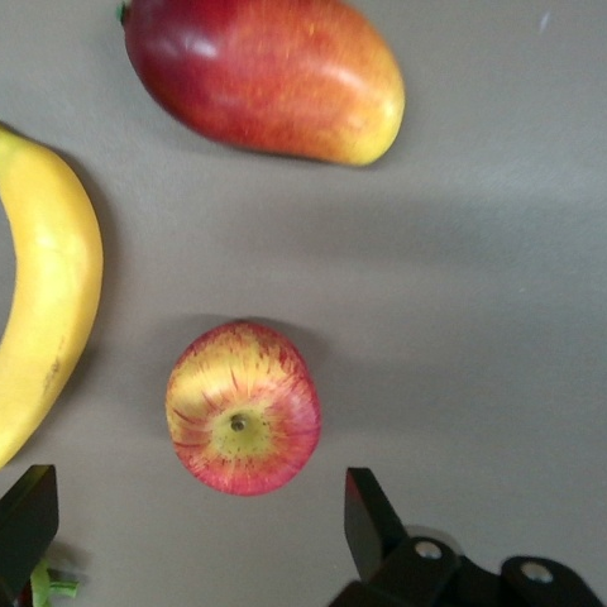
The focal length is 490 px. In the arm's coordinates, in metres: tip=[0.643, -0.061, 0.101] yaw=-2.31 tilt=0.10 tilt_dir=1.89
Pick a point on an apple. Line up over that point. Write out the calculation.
Apple: at (243, 425)
Where the gripper would land: (211, 440)
Error right in the image ≈ 0.014 m
Error up in the image ≈ 0.006 m
Image right, in the arm's axes = (cos(yaw), sin(yaw)) = (cos(-2.31), sin(-2.31)) = (-0.674, -0.739)
Image up, in the arm's axes = (-sin(yaw), cos(yaw)) = (0.739, -0.674)
Move = error right × image right + error up × image up = 0.014 × (-0.674, -0.739) + 0.006 × (0.739, -0.674) = (-0.005, -0.014) m
Goal = tip + move = (0.643, -0.061) + (-0.005, -0.014) = (0.638, -0.075) m
Length of the move = √((-0.005)² + (-0.014)²) = 0.015 m
Already lined up (within 0.02 m)? 0.015 < 0.02, so yes
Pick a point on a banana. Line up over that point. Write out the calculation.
Banana: at (25, 328)
Where the gripper would land: (211, 440)
Error right in the image ≈ -0.086 m
Error up in the image ≈ 0.044 m
Image right, in the arm's axes = (cos(yaw), sin(yaw)) = (cos(-2.31), sin(-2.31)) = (-0.674, -0.739)
Image up, in the arm's axes = (-sin(yaw), cos(yaw)) = (0.739, -0.674)
Move = error right × image right + error up × image up = -0.086 × (-0.674, -0.739) + 0.044 × (0.739, -0.674) = (0.090, 0.034) m
Goal = tip + move = (0.643, -0.061) + (0.090, 0.034) = (0.733, -0.027) m
Length of the move = √(0.090² + 0.034²) = 0.096 m
Already lined up (within 0.02 m)? 0.096 ≥ 0.02, so no
